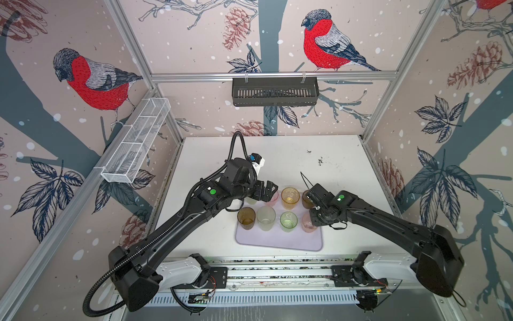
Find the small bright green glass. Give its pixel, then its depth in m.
(288, 220), 0.874 m
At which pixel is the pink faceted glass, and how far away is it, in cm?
(276, 196), 88.1 cm
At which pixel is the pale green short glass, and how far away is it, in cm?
(250, 201), 93.9 cm
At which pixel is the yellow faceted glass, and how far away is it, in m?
(289, 197), 0.941 m
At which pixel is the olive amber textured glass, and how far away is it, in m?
(246, 217), 0.854 m
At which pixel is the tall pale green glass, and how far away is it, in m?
(265, 214), 0.816 m
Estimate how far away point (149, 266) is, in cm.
39.6
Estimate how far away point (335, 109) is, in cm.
112.6
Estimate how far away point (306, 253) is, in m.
0.805
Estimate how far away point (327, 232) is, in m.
0.853
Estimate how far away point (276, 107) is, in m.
1.116
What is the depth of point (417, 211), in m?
0.841
